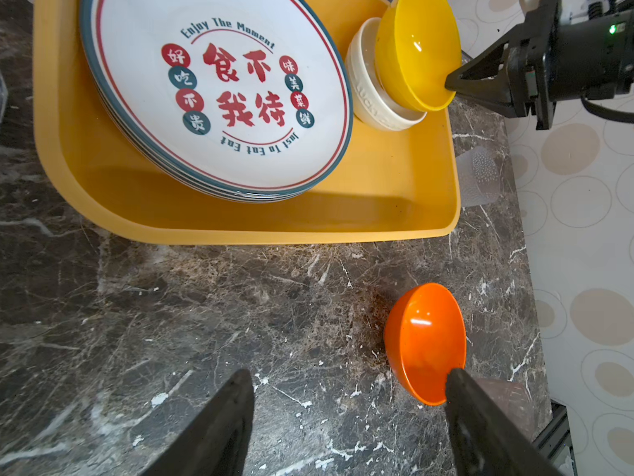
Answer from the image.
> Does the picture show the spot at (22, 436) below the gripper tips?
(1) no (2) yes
2
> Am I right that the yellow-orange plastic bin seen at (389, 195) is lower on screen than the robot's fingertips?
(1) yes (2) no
2
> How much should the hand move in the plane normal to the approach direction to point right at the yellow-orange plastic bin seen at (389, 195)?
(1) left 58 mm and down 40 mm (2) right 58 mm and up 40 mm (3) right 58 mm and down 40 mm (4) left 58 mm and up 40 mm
3
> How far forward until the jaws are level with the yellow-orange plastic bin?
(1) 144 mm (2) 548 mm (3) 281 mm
3
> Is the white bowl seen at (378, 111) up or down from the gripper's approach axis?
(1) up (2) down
1
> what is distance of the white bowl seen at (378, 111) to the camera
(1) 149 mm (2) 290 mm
2
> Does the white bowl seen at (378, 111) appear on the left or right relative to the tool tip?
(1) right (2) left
1
